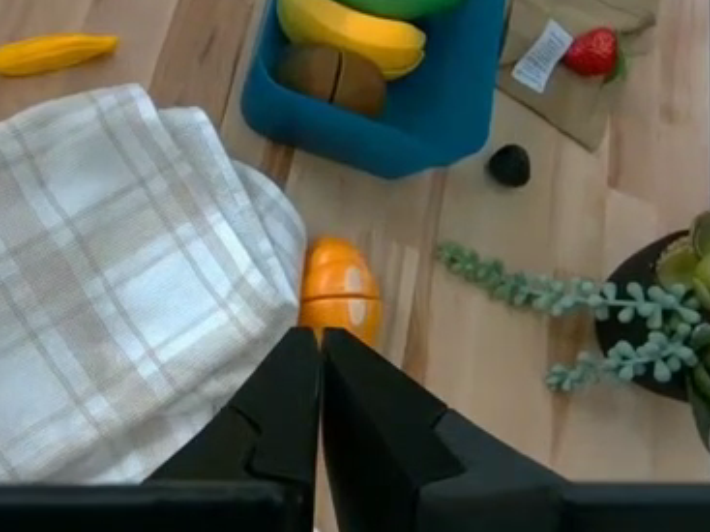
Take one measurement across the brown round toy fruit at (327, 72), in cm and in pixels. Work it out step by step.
Actual span ≈ 5.6 cm
Opposite edges: (283, 57), (383, 93)
Apparent span = √((383 − 283)² + (93 − 57)²) = 106 px
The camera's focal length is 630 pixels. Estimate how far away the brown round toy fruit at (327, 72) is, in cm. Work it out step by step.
Distance from the camera = focal length × actual span / apparent span = 630 × 5.6 / 106 = 33.3 cm
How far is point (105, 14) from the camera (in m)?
0.34
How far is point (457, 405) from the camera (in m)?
0.35
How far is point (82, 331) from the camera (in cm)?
28.2
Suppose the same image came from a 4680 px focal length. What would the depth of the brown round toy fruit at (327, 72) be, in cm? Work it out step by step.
Distance from the camera = focal length × actual span / apparent span = 4680 × 5.6 / 106 = 247.2 cm
